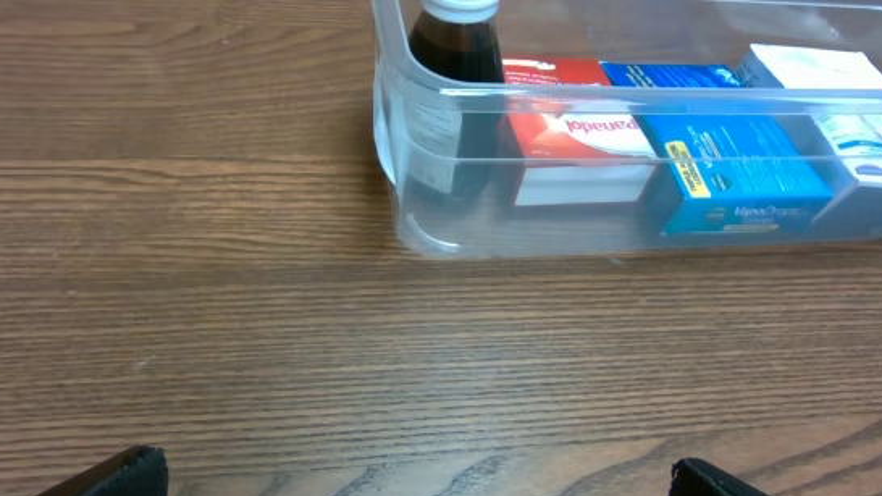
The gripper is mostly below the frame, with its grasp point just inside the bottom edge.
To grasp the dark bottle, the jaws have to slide right.
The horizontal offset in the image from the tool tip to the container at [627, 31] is twelve centimetres right.
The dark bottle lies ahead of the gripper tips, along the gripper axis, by fifteen centimetres.
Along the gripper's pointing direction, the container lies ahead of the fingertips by twenty-six centimetres.
